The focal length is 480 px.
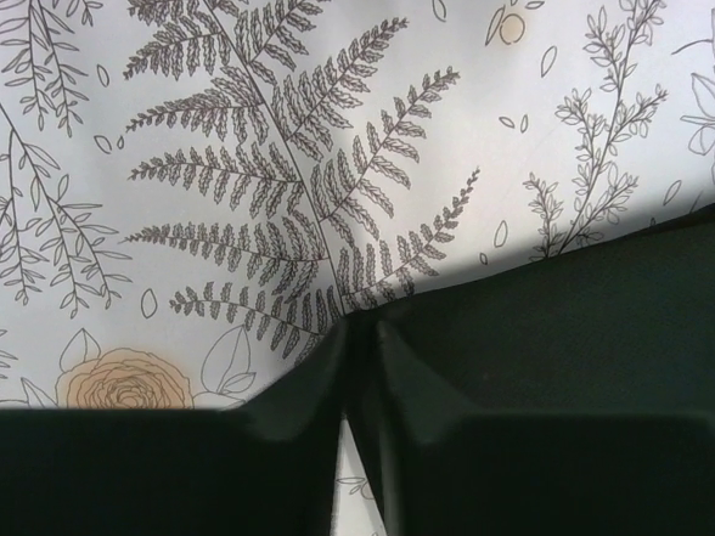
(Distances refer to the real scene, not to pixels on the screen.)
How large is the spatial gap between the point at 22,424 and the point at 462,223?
0.420ft

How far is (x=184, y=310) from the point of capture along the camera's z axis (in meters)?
0.143

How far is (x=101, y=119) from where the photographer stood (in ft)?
0.403

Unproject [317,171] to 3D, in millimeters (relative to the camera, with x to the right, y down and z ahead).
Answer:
(-11, -27, 135)

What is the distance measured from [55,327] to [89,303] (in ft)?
0.042

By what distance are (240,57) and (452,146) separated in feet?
0.206

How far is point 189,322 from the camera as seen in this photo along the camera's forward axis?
0.476 feet

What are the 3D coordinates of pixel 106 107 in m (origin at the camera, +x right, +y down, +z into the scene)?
(-0.064, -0.041, 0.122)

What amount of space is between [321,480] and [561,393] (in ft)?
0.345

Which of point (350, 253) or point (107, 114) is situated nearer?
point (107, 114)

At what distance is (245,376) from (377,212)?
0.067m

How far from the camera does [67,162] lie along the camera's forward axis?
125 millimetres

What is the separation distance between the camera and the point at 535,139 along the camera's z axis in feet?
0.461

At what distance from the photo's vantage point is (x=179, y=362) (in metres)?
0.149

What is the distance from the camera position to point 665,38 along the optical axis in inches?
5.34

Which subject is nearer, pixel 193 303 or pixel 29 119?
pixel 29 119

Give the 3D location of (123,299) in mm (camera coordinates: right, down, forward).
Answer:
(-68, 9, 140)

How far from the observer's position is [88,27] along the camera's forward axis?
116 mm

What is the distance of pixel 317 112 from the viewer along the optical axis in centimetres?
13.0

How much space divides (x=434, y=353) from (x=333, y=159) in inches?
2.60
